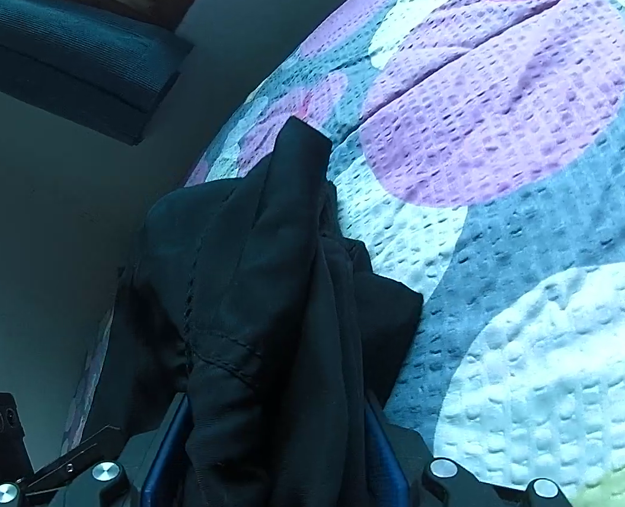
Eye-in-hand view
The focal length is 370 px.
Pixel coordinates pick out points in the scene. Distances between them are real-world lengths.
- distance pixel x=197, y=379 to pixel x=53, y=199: 134 cm
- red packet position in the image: No red packet in view
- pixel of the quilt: x=568, y=160
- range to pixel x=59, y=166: 93 cm
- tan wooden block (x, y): No tan wooden block in view
